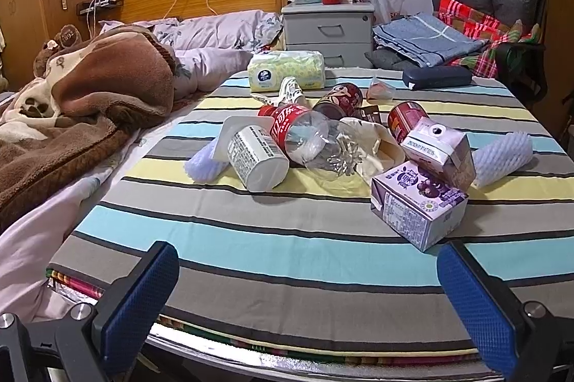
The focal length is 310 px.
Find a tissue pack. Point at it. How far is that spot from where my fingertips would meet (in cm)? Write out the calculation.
Where the fingertips would meet: pixel (309, 234), depth ~ 13.1 cm
Tissue pack: pixel (285, 71), depth ~ 52.8 cm
Forward = object depth - fingertip depth = 52.8 - 13.1 = 39.7 cm
Right of the fingertips ~ -4.1 cm
Down from the fingertips ~ -17.4 cm
Straight-line distance = sqrt(forward**2 + right**2 + down**2) = sqrt(39.7**2 + (-4.1)**2 + (-17.4)**2) = 43.5 cm
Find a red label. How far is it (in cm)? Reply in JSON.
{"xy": [283, 126], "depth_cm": 33.0}
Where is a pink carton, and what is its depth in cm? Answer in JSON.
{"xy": [439, 148], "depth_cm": 24.1}
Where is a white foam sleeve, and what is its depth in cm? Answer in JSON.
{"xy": [503, 156], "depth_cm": 29.4}
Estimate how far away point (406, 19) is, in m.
1.032
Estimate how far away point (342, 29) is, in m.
1.249
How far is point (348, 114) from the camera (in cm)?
38.0
